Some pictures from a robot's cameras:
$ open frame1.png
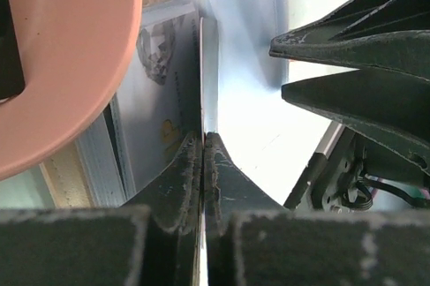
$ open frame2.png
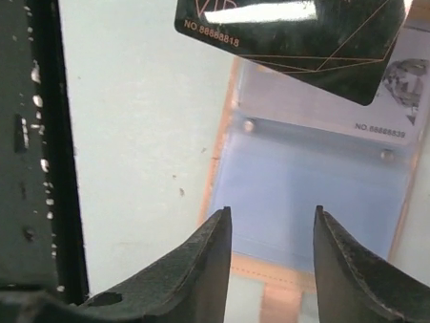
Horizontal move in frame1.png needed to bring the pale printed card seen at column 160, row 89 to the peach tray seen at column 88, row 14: left.
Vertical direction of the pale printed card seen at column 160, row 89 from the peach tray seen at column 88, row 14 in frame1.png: down
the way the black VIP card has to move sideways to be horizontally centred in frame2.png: left.
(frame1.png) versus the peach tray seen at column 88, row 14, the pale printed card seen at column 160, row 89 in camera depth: farther
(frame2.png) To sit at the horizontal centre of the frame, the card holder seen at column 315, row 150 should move left.
